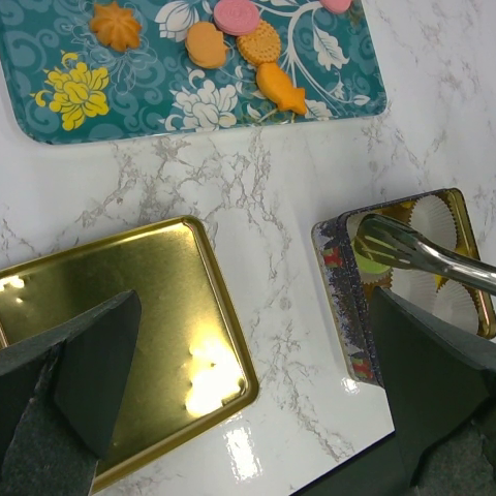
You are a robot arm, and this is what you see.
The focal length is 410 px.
Would a move to the left bring the gripper in line with the pink disc near (x=236, y=16)? Yes or no?
Yes
Along the approach axis, how far is the orange cookie near (x=258, y=47) ahead of the jaws? Answer in millimeters. Digits only.
326
How far should I advance the hand so its fingertips are level with the pink disc near (x=236, y=16)? Answer in millimeters. Digits only.
340
I need to line up with the orange cookie near (x=258, y=47). How far sideways? Answer in millimeters. Digits only. Positive means right.
+4
